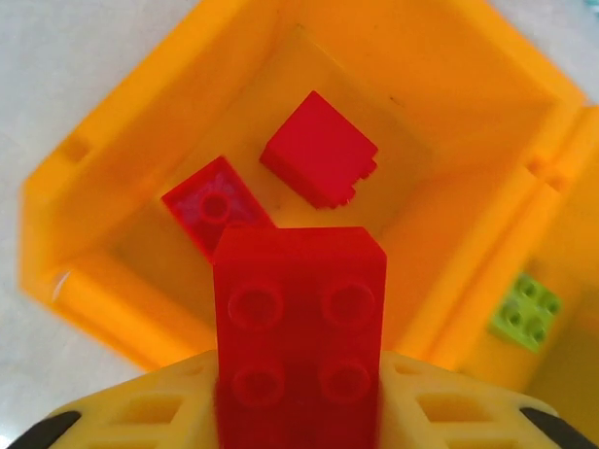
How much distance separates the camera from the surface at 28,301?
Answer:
16.6 cm.
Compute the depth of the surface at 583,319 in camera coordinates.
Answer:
20.9 cm.
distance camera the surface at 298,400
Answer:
7.2 cm.
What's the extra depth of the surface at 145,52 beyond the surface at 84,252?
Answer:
3.9 cm.
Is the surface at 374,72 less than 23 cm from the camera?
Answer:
Yes.
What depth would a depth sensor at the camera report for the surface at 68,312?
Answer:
13.8 cm.
